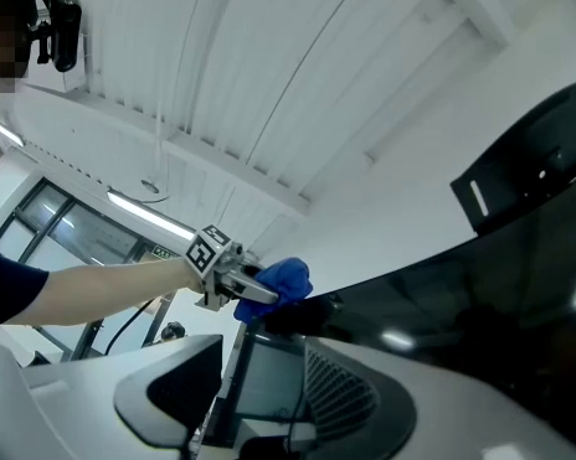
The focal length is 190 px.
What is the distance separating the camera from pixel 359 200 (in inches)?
45.30

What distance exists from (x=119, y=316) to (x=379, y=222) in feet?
10.34

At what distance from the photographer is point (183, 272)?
0.32 m

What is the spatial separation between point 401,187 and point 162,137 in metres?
1.65

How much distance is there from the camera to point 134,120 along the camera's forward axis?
1163 mm

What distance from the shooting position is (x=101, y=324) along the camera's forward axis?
5.348 feet

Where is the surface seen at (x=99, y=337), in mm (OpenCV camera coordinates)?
(-2489, 1405, 1538)

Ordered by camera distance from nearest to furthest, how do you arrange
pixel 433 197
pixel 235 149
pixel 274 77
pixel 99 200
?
pixel 433 197, pixel 274 77, pixel 235 149, pixel 99 200

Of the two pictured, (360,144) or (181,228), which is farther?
(181,228)

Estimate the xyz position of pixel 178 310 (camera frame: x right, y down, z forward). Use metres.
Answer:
(-1.454, 1.066, 2.108)

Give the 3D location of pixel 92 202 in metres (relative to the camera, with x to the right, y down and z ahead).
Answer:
(-3.161, -0.544, 2.151)

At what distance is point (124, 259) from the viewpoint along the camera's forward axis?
2.22 metres

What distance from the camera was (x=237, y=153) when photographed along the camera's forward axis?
1483 millimetres

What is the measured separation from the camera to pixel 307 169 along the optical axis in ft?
4.86

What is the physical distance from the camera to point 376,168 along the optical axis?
113.3 centimetres

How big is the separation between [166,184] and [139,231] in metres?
1.21

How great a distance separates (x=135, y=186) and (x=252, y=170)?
1.76m

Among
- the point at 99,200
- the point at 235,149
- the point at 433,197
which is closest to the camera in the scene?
the point at 433,197

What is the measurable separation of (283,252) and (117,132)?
220.0 cm

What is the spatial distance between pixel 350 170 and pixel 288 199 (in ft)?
1.79

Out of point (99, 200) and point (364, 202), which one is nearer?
point (364, 202)

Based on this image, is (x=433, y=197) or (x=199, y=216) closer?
(x=433, y=197)

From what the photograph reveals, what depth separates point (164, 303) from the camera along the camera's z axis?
7.275 feet
